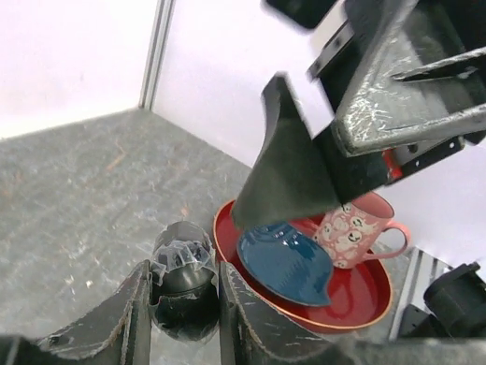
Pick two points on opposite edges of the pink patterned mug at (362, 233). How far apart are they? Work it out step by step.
Physical size ~ 10.6 cm
Edge pixels: (327, 251), (391, 220)
Apparent size = sqrt((391 - 327)**2 + (251 - 220)**2) = 71 px
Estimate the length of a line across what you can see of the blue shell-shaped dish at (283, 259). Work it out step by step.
Physical size ~ 14.5 cm
Edge pixels: (243, 233), (326, 288)
Apparent size = sqrt((326 - 243)**2 + (288 - 233)**2) = 100 px
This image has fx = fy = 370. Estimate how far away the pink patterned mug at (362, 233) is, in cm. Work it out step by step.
Depth = focal length * physical size / apparent size = 370 * 10.6 / 71 = 55.2 cm
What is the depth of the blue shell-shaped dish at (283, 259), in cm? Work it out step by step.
Depth = focal length * physical size / apparent size = 370 * 14.5 / 100 = 53.6 cm
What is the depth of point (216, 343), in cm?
44.4
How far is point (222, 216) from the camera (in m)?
0.631
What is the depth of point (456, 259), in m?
0.714
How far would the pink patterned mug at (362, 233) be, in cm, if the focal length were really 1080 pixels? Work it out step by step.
Depth = focal length * physical size / apparent size = 1080 * 10.6 / 71 = 161.2 cm
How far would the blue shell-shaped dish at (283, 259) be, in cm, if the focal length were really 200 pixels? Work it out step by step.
Depth = focal length * physical size / apparent size = 200 * 14.5 / 100 = 29.0 cm
